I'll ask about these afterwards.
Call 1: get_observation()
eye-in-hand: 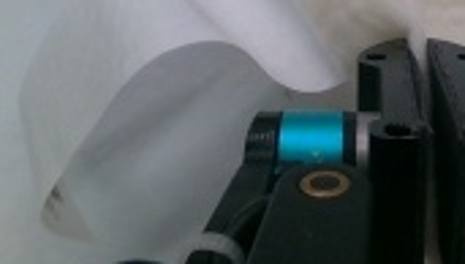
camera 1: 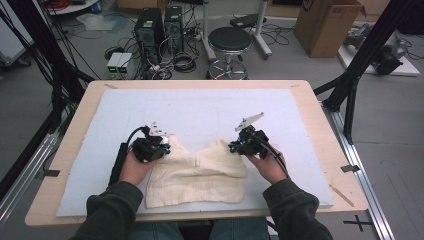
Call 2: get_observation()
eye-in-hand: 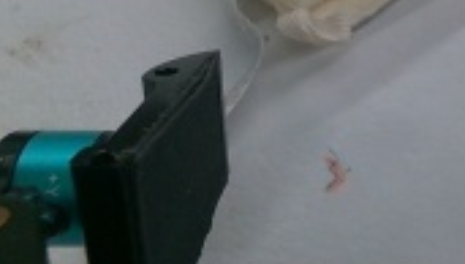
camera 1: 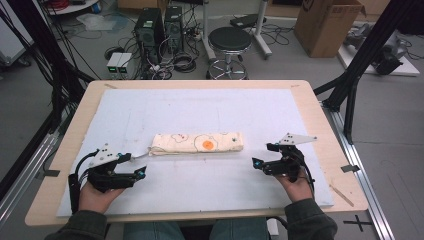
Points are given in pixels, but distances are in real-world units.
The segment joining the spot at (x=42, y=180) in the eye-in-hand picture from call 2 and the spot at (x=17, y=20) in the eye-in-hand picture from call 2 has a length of 14cm.
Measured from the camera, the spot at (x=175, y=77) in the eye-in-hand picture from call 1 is 10cm away.
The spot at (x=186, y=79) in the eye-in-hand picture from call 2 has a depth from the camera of 10cm.
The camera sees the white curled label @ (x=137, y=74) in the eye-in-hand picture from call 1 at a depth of 10cm.
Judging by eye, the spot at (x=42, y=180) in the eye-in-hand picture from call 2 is 8cm from the camera.
